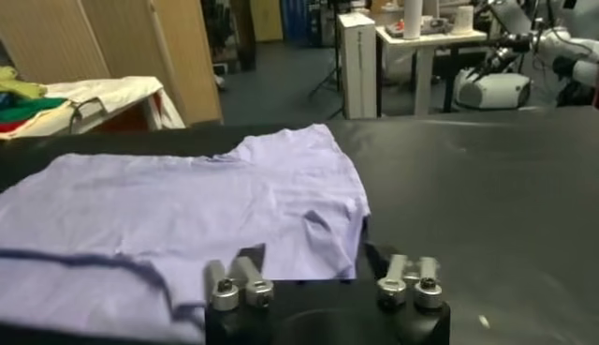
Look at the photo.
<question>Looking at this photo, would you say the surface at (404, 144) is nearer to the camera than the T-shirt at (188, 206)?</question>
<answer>Nope.</answer>
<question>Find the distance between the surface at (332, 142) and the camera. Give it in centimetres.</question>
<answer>49.6 centimetres.</answer>
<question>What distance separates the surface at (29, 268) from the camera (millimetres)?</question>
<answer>Roughly 318 millimetres.</answer>
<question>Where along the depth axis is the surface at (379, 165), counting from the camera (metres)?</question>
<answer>The surface at (379, 165) sits about 0.428 metres away.</answer>
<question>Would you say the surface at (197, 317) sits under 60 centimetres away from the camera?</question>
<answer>Yep.</answer>
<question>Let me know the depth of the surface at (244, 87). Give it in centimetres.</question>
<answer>Looks like 399.6 centimetres.</answer>
